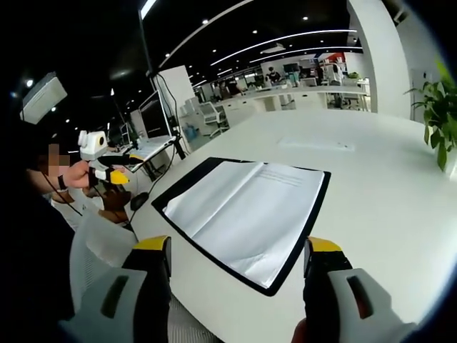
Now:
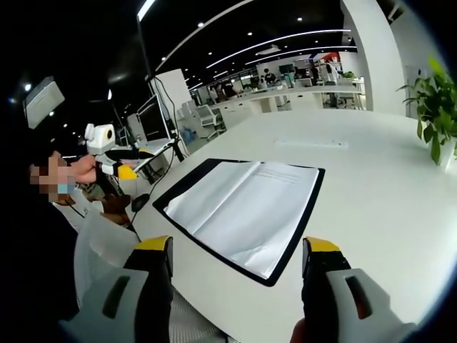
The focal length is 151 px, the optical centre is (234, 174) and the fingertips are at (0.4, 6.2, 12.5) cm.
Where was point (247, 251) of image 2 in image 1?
[248, 258]
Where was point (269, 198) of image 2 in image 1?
[272, 202]
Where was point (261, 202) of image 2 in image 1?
[264, 206]
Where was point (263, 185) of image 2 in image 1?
[266, 187]
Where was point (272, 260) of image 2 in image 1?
[273, 269]
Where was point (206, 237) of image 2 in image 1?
[205, 241]
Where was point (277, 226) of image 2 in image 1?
[280, 233]
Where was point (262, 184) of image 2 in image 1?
[265, 186]
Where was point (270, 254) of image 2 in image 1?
[271, 263]
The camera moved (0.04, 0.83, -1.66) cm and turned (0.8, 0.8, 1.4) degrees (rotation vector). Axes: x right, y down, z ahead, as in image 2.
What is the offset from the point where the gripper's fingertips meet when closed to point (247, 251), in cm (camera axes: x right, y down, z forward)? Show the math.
Same point in image 1: (248, 258)
Lens distortion: too large to triangulate
Estimated depth ≈ 22.9 cm
Right of the camera ≈ 2.1 cm
Down from the camera ≈ 12.8 cm
Offset = (right, down, depth) - fingertips = (2.1, 12.8, 22.9) - (0.4, 6.2, 12.5) = (1.7, 6.6, 10.4) cm
Between the fingers? no
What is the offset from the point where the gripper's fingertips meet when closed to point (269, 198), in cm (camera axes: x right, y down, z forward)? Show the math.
Same point in image 1: (272, 202)
Lens distortion: small
Without the rotation = (272, 202) rotated by (-0.8, -0.8, -1.4) degrees = (271, 203)
Disparity in y = 203 - 198 = 5 px, too small to triangulate
Estimated depth ≈ 32.8 cm
Right of the camera ≈ 7.8 cm
Down from the camera ≈ 5.3 cm
Offset = (right, down, depth) - fingertips = (7.8, 5.3, 32.8) - (0.4, 6.2, 12.5) = (7.4, -0.9, 20.3) cm
Between the fingers? no
